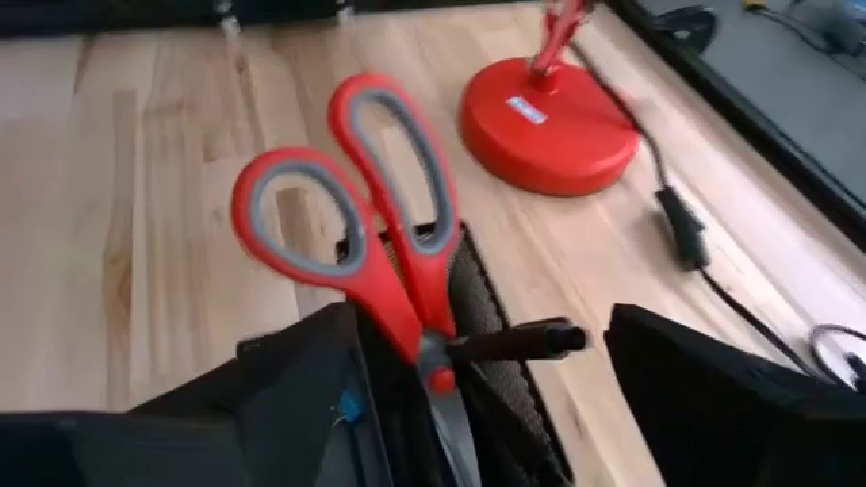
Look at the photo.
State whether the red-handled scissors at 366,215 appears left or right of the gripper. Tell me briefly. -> My answer: left.
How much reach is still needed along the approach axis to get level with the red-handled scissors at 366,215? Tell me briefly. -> Something like 4.6 cm.
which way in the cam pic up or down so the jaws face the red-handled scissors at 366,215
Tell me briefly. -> Needs to go up.
